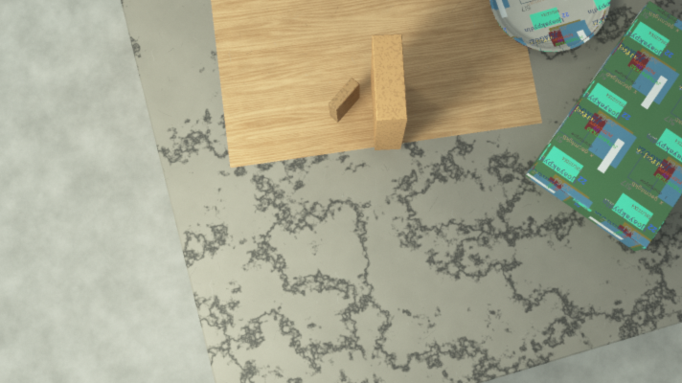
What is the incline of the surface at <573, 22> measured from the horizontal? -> ~0°
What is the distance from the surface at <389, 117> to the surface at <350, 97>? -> ~115 mm
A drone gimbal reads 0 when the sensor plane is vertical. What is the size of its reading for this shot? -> ~81°
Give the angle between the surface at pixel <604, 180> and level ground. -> ~0°
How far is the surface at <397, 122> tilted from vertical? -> ~2°
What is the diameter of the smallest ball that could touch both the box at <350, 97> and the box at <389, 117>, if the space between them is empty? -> ~14 mm
